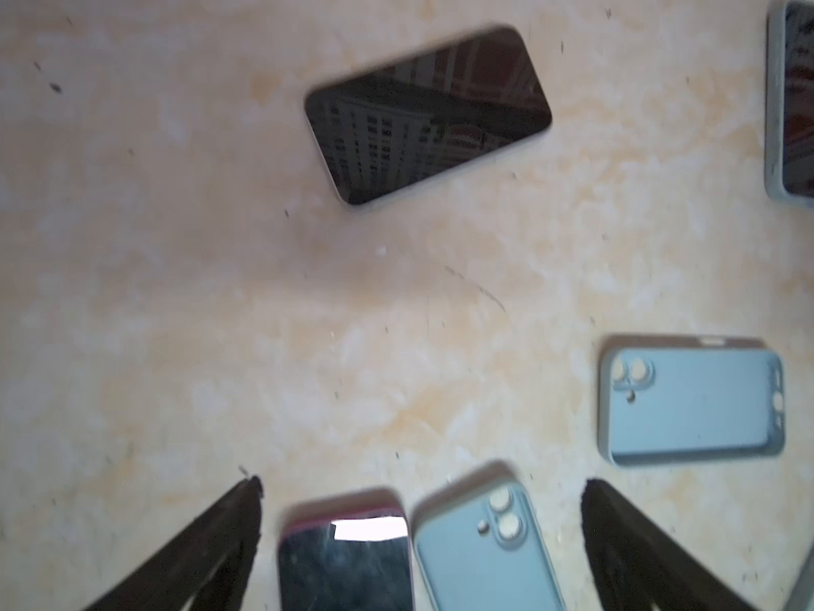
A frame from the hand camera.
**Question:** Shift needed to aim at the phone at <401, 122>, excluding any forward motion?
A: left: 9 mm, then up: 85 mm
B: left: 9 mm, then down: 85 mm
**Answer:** A

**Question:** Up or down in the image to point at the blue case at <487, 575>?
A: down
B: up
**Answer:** A

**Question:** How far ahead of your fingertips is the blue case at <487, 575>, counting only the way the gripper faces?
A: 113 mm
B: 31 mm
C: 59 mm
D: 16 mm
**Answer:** C

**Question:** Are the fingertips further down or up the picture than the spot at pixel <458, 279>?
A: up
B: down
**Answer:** B

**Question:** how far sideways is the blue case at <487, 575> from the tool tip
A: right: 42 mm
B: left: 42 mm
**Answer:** A

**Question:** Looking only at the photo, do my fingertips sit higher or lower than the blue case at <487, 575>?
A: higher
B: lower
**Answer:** A

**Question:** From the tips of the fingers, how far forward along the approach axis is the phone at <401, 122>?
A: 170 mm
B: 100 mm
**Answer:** A

